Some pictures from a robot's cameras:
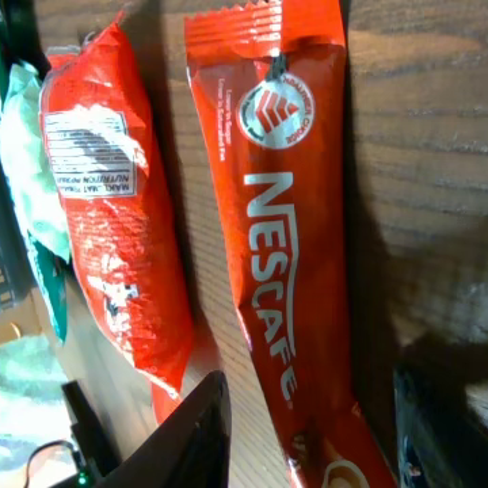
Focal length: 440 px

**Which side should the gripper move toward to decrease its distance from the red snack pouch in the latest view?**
left

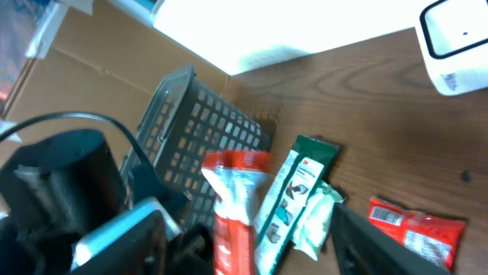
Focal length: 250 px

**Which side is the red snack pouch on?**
right

